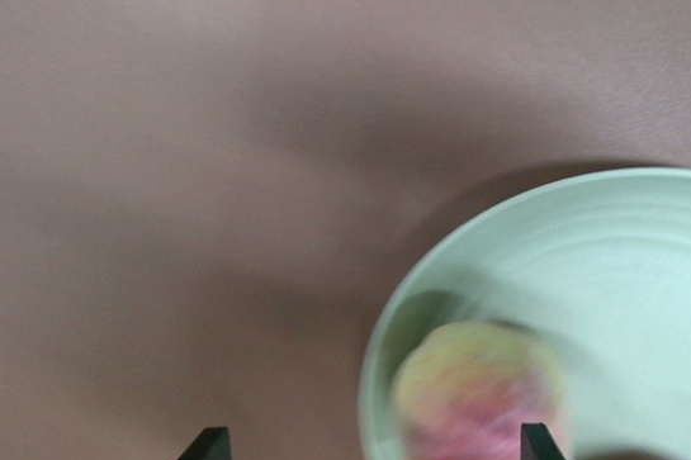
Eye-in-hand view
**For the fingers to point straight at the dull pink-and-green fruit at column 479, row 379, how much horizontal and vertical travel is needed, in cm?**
right 3.7 cm; up 1.3 cm

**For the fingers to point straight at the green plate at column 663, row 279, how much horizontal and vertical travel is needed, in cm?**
right 11.7 cm; up 4.5 cm

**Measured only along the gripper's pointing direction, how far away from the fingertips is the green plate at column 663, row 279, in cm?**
~4.2 cm

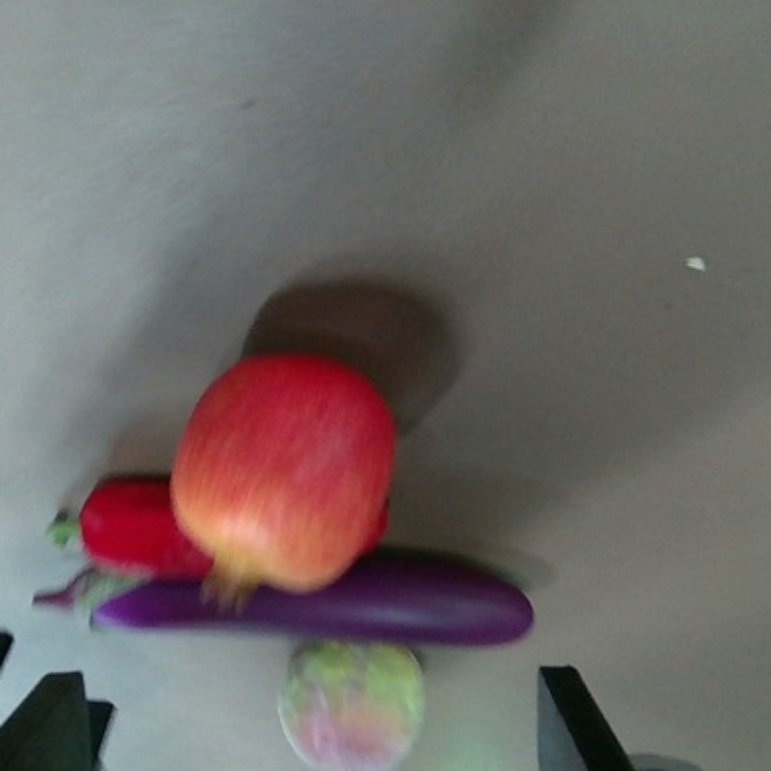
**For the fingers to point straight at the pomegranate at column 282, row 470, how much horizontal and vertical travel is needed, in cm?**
left 1.3 cm; up 3.1 cm

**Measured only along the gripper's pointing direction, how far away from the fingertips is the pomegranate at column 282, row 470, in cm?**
~7.3 cm

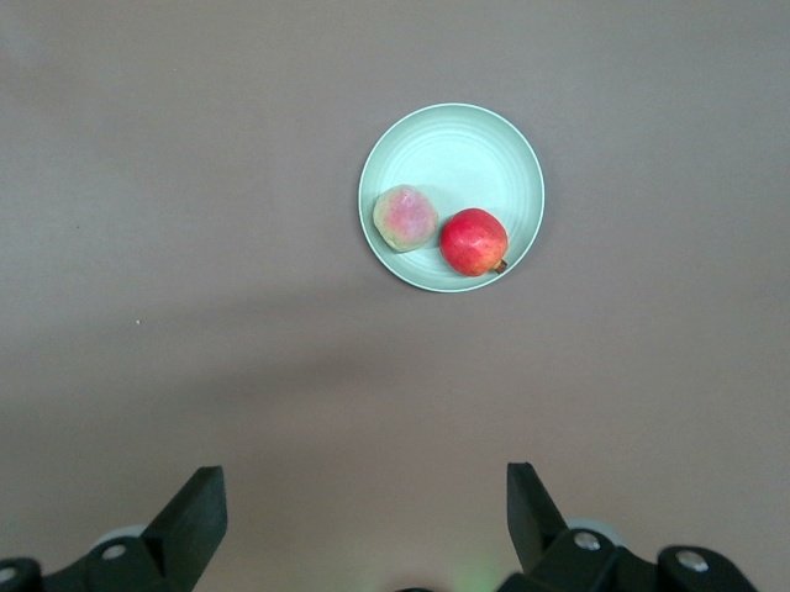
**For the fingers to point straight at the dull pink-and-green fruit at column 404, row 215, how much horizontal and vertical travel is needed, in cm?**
right 2.1 cm; up 10.8 cm

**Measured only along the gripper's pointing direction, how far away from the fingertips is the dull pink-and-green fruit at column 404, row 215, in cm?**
~38.7 cm

